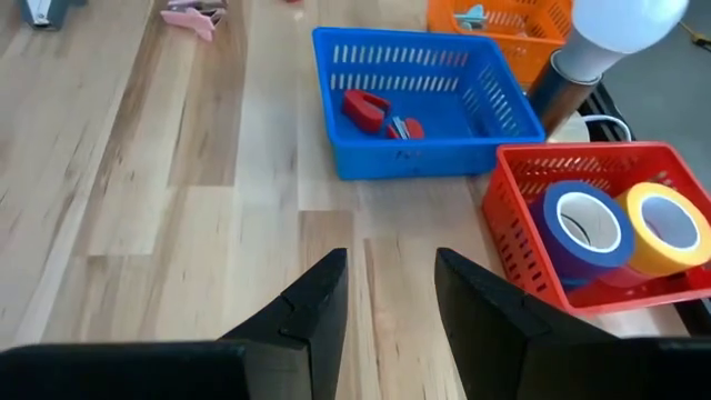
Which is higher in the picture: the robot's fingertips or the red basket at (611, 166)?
the red basket at (611, 166)

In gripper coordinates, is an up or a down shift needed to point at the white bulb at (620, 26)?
up

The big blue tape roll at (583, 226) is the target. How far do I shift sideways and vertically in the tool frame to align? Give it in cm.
right by 13.9, down by 4.6

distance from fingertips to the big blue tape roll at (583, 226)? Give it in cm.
19.3

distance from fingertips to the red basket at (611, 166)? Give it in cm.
24.9

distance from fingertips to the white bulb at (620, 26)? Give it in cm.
21.2

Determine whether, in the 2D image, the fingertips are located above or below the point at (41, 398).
above

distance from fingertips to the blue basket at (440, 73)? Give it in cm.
25.2

